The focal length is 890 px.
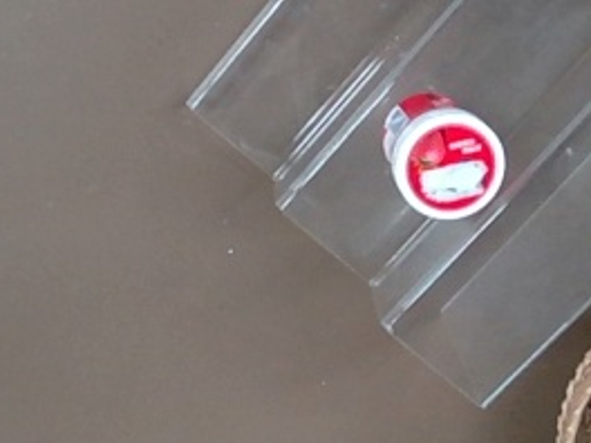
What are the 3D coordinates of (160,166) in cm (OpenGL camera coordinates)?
(-9.0, 3.7, -59.6)

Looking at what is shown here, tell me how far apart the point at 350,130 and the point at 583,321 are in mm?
222

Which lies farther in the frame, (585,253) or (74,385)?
(74,385)

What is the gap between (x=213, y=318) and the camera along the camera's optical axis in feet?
2.062

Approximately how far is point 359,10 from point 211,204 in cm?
16.3

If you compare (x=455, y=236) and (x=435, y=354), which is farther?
(x=435, y=354)

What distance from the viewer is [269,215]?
60.8cm

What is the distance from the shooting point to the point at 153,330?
0.630 metres

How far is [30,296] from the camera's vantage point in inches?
24.46

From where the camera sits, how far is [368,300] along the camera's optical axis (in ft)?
2.048

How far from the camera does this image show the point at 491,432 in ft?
2.168

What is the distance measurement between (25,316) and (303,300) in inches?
7.65

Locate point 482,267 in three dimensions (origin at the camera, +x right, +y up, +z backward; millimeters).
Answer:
(124, -30, -586)

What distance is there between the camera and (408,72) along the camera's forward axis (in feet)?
1.885

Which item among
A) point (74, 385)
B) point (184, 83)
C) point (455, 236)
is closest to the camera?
point (455, 236)

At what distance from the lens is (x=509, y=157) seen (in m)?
0.586

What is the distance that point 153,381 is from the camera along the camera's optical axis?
642mm

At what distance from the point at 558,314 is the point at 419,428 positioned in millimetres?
180

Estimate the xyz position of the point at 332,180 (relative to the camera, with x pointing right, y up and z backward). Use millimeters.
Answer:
(24, 27, -584)

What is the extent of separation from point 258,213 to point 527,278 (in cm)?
18.3

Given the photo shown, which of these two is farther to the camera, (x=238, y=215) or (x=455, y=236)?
(x=238, y=215)

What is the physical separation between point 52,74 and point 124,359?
0.674 feet

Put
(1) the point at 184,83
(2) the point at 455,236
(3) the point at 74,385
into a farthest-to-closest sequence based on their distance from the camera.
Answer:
1. (3) the point at 74,385
2. (1) the point at 184,83
3. (2) the point at 455,236
